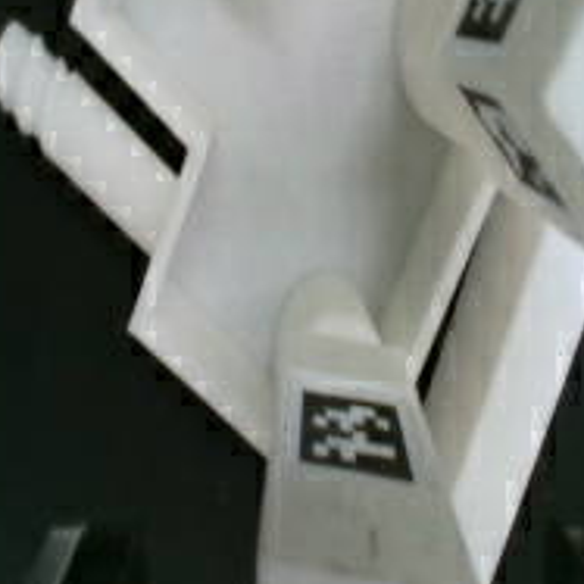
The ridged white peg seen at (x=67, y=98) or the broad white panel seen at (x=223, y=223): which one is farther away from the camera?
The broad white panel lies farther out.
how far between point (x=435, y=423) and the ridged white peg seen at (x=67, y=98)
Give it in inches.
Somewhere around 4.7 inches.
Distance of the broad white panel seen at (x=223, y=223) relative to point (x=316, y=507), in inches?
roughly 3.4 inches
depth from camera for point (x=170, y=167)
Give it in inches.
Its depth is about 5.7 inches.
